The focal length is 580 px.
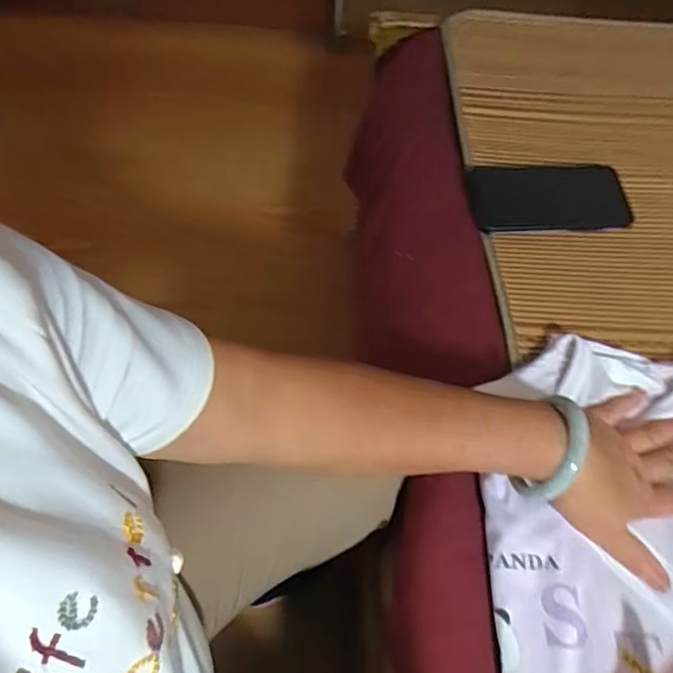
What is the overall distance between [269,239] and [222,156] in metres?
0.263

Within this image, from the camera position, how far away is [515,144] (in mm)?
650

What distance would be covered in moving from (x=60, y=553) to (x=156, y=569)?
78 millimetres

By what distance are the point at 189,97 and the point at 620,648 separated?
1.327m

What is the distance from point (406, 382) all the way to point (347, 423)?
0.164 ft

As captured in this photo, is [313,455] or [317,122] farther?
[317,122]

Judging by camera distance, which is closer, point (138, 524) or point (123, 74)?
point (138, 524)

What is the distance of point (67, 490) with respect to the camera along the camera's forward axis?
26.1cm

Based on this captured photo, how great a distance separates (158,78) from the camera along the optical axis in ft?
4.470

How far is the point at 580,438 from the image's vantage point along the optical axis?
378 millimetres

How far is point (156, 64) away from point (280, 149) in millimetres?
403

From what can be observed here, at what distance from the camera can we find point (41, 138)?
128.6cm

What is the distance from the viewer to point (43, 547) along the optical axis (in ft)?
0.770

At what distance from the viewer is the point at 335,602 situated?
77.2cm

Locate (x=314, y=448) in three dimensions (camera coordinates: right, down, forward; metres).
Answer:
(-0.015, 0.075, 0.388)

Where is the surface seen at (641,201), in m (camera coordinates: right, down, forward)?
(0.318, -0.141, 0.602)

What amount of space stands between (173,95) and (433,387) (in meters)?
1.202

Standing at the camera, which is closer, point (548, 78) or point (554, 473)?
point (554, 473)

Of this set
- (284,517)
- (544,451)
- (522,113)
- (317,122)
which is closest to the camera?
(544,451)

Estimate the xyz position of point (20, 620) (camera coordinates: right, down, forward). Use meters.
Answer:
(-0.129, 0.116, 0.236)

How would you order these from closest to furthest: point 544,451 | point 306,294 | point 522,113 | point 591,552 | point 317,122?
point 544,451 → point 591,552 → point 522,113 → point 306,294 → point 317,122

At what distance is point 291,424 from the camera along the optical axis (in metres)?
0.384

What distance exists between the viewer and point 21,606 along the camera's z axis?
0.234 m
